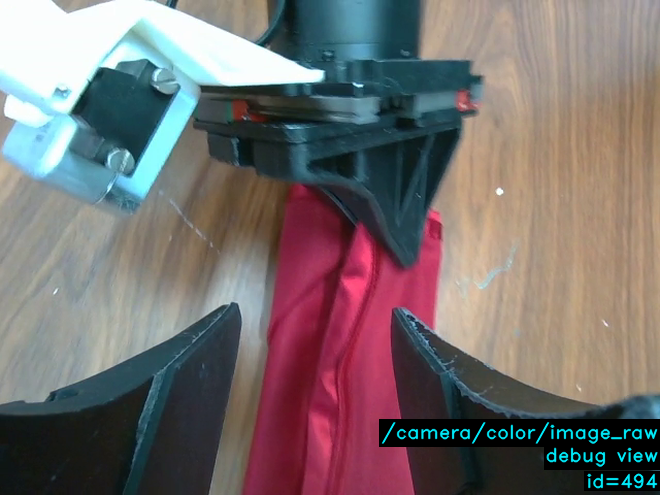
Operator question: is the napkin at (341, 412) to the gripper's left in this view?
no
